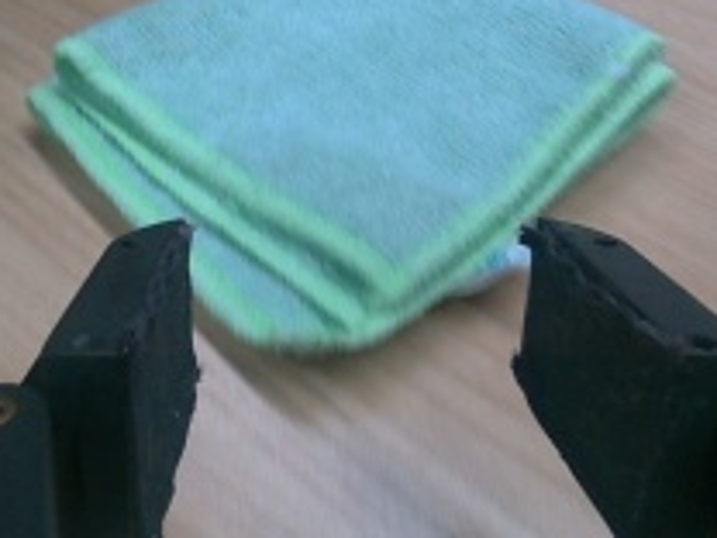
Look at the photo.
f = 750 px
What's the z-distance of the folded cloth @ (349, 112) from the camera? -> 18.3cm
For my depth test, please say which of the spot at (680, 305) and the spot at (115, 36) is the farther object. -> the spot at (115, 36)
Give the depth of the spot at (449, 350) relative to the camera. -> 16.0cm
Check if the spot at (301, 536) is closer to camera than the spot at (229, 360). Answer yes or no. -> yes
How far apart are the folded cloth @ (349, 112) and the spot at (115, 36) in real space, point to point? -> 6.8cm
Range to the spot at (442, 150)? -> 17.3cm
